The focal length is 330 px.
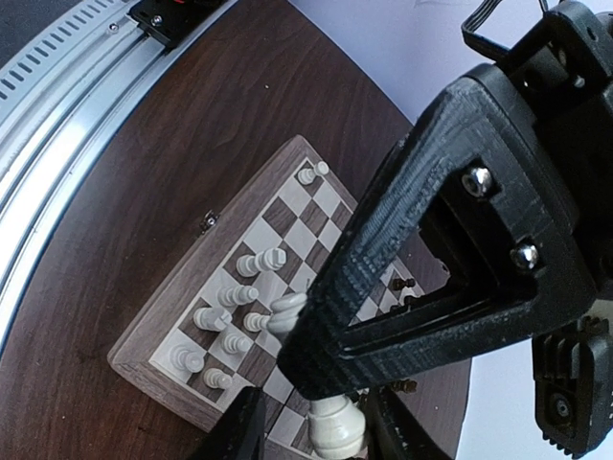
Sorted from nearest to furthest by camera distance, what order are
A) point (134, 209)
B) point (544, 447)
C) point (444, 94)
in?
1. point (444, 94)
2. point (134, 209)
3. point (544, 447)

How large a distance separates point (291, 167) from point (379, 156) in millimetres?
212

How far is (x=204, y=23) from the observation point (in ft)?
1.043

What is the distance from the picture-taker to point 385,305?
376mm

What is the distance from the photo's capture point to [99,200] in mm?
217

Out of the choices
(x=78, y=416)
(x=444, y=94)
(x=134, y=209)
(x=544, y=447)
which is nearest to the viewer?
(x=444, y=94)

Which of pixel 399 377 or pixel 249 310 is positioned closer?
pixel 399 377

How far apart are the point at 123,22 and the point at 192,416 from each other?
1.201 ft

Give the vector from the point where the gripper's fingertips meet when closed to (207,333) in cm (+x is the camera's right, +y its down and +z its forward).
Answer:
(-8.1, 2.7, 13.8)

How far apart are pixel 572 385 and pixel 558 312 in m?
0.054

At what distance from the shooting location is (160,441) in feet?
0.658

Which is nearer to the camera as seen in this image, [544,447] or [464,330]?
[464,330]

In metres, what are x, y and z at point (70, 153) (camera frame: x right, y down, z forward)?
(-0.191, -0.058, 0.204)

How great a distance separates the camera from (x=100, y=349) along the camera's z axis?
0.193m

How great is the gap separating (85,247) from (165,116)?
139 mm

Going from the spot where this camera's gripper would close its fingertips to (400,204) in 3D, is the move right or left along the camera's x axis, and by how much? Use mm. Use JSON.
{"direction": "right", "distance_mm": 17}

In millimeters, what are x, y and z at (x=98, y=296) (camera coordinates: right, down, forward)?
(-158, 51, 202)

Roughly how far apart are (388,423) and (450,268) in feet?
0.176

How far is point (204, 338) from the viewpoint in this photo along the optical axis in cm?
22.8

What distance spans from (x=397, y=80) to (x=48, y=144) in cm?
57.3

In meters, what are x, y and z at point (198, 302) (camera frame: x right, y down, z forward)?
(-0.085, 0.057, 0.232)

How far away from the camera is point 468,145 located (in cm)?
6.2

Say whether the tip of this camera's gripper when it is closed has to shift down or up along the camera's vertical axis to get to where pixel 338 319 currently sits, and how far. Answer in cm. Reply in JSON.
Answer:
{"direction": "up", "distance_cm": 3.4}

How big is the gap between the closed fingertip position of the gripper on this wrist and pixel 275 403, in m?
0.190

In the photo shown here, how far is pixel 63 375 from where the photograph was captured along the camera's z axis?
0.169m

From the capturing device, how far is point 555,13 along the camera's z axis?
43mm

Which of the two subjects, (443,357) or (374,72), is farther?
(374,72)
